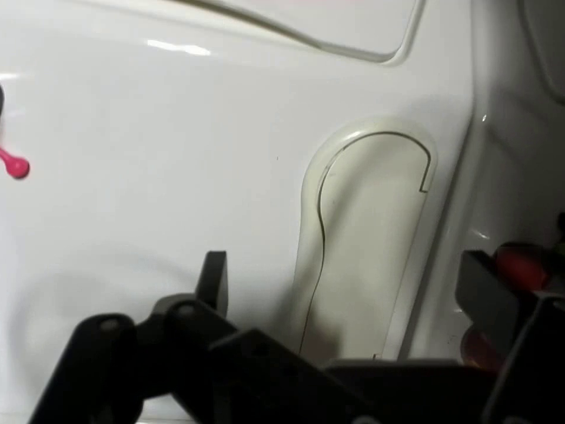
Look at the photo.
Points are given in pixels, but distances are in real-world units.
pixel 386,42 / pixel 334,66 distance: 5.6 centimetres.
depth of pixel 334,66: 42.2 centimetres.
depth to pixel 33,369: 46.2 centimetres.
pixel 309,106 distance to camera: 42.9 centimetres.
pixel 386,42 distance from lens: 42.4 centimetres.
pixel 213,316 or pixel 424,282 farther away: Pixel 424,282.
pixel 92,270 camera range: 44.2 centimetres.
